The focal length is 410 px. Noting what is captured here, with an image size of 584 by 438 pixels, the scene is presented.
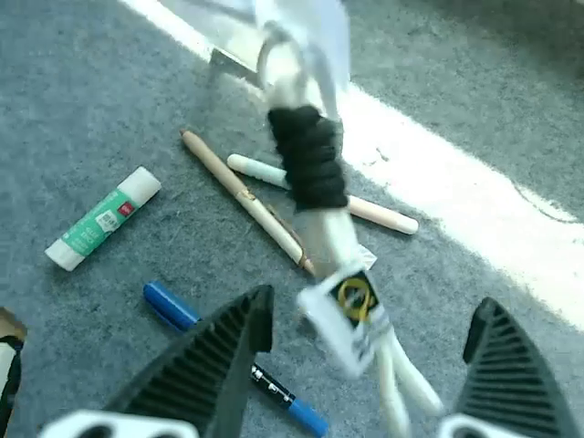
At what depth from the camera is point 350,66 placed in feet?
1.13

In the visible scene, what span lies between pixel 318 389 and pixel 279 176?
5.57 inches

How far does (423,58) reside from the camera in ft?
1.16

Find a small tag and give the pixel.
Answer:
(351,311)

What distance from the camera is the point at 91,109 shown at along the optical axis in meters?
0.31

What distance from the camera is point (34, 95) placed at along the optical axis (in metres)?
0.31

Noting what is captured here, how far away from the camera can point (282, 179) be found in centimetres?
28.9

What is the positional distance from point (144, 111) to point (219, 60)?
74 mm

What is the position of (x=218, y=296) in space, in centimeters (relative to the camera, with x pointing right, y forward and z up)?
(-5.4, 26.6, -4.9)

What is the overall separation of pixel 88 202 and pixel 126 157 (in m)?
0.04

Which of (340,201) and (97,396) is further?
(97,396)

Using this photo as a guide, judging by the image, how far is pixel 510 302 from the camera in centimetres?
28.2

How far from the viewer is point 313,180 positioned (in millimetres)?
157

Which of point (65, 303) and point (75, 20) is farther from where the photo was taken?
point (75, 20)

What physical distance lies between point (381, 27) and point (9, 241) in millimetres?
332

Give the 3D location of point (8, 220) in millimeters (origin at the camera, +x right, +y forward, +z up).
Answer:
(-194, 273, 0)

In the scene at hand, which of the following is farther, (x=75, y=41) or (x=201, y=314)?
(x=75, y=41)

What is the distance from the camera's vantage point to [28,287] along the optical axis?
0.847 ft
